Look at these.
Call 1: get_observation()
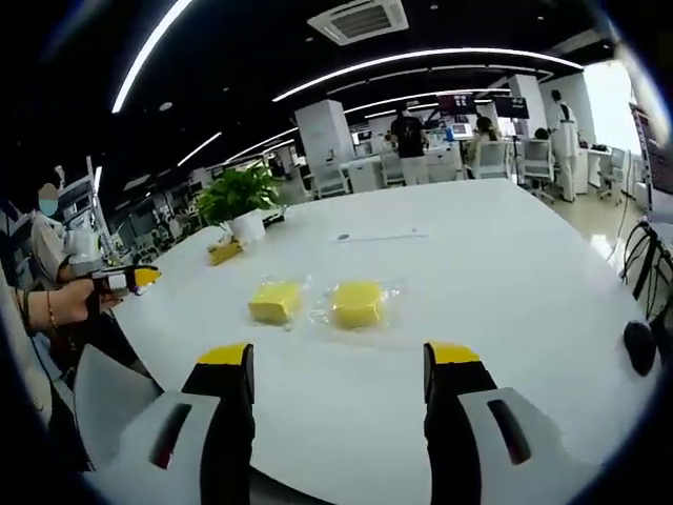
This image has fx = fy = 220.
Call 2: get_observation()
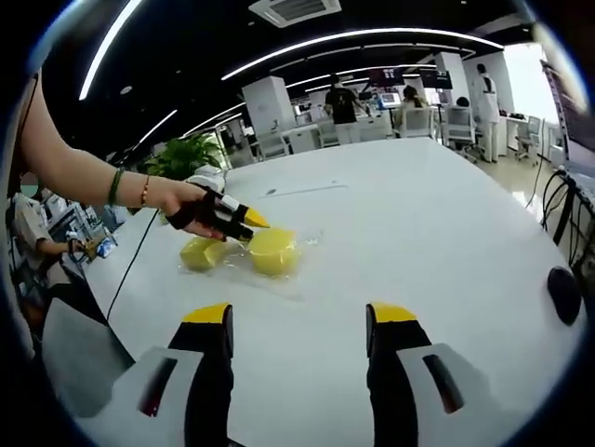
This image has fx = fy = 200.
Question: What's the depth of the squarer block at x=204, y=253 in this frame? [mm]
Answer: 342

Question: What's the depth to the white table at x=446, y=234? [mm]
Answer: 252

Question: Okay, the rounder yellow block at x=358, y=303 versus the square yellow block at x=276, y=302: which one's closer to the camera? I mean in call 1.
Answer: rounder yellow block

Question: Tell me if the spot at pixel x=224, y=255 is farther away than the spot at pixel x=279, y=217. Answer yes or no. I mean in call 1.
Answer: No.

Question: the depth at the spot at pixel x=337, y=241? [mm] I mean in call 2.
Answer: 327

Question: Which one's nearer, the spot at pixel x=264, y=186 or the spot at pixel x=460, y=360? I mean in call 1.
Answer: spot at pixel x=460, y=360

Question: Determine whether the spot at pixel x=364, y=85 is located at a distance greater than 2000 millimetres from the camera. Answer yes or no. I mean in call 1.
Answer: Yes.

